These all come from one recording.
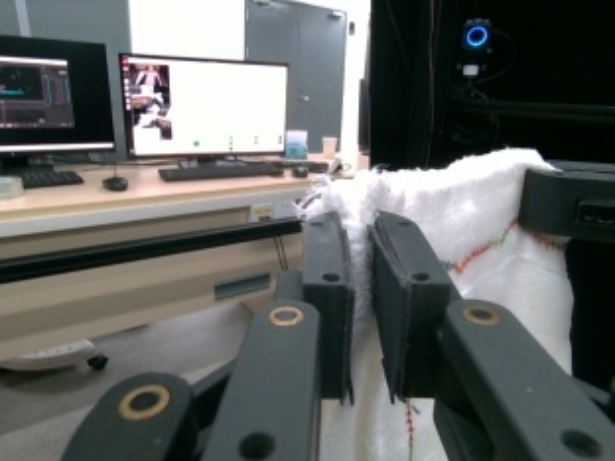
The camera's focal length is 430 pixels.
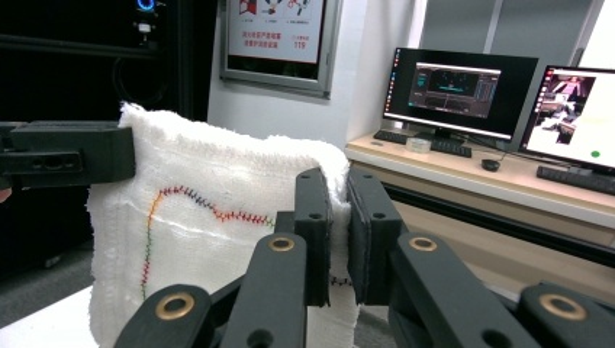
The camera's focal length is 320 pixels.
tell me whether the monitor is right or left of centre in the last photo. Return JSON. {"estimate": "right"}
